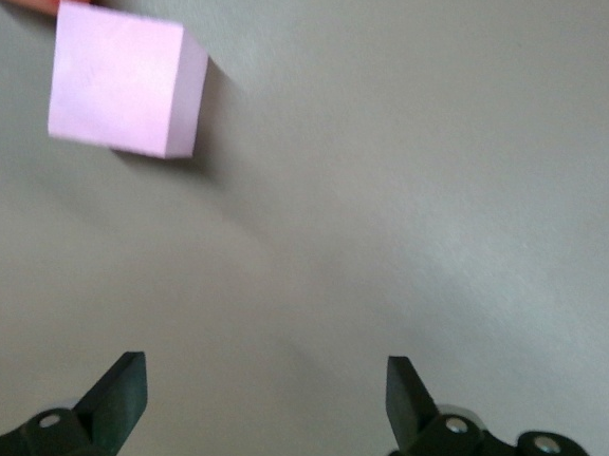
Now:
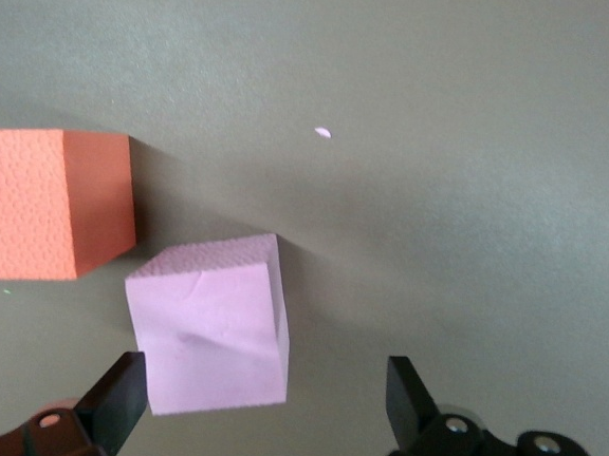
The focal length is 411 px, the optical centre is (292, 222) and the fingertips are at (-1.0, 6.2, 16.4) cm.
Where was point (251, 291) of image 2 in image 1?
[163, 47]
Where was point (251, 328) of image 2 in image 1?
[153, 79]
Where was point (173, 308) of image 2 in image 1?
[95, 43]
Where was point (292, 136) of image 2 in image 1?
out of view
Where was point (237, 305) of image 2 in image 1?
[148, 55]
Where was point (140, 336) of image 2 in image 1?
[58, 58]
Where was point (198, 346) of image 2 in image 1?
[104, 84]
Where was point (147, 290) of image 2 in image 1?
[78, 19]
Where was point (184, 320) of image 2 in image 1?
[100, 55]
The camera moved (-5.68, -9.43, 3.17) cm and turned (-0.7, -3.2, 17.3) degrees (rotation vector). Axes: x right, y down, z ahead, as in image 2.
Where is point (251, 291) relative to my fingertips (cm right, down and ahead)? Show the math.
Match in image 1: (163, 47)
Lens distortion: small
Corrected for the turn = (163, 47) rotated by (0.7, 3.2, -17.3) degrees = (141, 87)
Shift in y = 87 − 291 = -204 px
Pixels from centre = 87 − 222 = -135 px
Depth = (focal length × move down − pixels from centre × move ahead) / shift = (411 × (-9.43) − (-135) × 3.17) / (-204) = (-3875.73 − (-427.95)) / (-204) = -3447.78 / (-204) = 16.9 cm
Right of the camera = (x − centre x) × depth / focal length = (251 − 292) × 16.9 / 411 = -1.7 cm
Down from the camera = (y − centre y) × depth / focal length = (291 − 222) × 16.9 / 411 = 2.8 cm
Offset = (right, down, depth) − fingertips = (-1.7, 2.8, 16.9) − (-1.0, 6.2, 16.4) = (-0.7, -3.4, 0.5) cm
Would closing now pinch that exact spot? no
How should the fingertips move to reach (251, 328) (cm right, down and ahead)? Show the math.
Match in image 1: (153, 79)
Lens distortion: small
Corrected for the turn = (153, 79) rotated by (0.7, 3.2, -17.3) degrees = (141, 120)
Shift in y = 120 − 328 = -208 px
Pixels from centre = 120 − 222 = -102 px
Depth = (focal length × move down − pixels from centre × move ahead) / shift = (411 × (-9.43) − (-102) × 3.17) / (-208) = (-3875.73 − (-323.34)) / (-208) = -3552.39 / (-208) = 17.1 cm
Right of the camera = (x − centre x) × depth / focal length = (251 − 292) × 17.1 / 411 = -1.7 cm
Down from the camera = (y − centre y) × depth / focal length = (328 − 222) × 17.1 / 411 = 4.4 cm
Offset = (right, down, depth) − fingertips = (-1.7, 4.4, 17.1) − (-1.0, 6.2, 16.4) = (-0.7, -1.8, 0.7) cm
Would closing now pinch that exact spot? maybe
